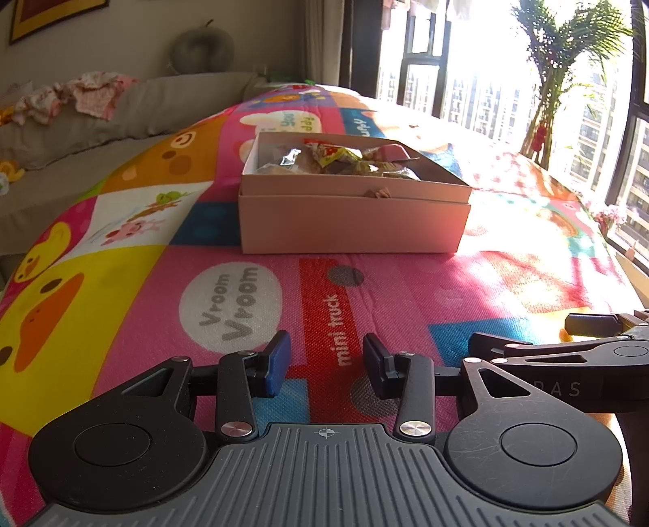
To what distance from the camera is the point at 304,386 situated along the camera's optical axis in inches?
5.78

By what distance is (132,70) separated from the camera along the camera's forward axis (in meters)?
1.010

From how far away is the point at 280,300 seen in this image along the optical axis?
0.201 meters

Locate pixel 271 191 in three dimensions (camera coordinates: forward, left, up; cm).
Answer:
(21.6, 4.0, 5.6)

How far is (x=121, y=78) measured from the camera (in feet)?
2.976

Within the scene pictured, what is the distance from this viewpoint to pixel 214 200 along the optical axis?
1.073ft

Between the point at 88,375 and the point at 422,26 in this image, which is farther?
the point at 422,26

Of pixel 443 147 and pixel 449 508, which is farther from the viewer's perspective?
pixel 443 147

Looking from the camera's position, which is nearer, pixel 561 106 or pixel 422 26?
pixel 561 106

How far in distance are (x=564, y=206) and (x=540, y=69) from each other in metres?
1.738

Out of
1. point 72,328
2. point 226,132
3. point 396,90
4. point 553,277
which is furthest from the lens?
point 396,90

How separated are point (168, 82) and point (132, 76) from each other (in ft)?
0.817

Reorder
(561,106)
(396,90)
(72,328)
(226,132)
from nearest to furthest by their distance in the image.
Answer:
(72,328), (226,132), (561,106), (396,90)

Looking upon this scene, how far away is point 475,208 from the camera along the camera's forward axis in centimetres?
38.7

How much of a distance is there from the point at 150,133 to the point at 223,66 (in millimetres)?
475

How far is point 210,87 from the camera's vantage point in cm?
111.2

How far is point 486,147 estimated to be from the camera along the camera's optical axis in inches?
20.06

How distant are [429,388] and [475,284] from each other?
185 millimetres

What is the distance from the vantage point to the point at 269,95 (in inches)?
24.38

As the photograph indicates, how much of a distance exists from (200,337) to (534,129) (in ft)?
6.986

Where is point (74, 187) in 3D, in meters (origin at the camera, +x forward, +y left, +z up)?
(0.622, 0.721, 0.228)

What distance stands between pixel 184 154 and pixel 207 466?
457mm

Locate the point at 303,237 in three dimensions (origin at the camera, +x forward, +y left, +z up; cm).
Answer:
(24.0, 1.8, 2.4)
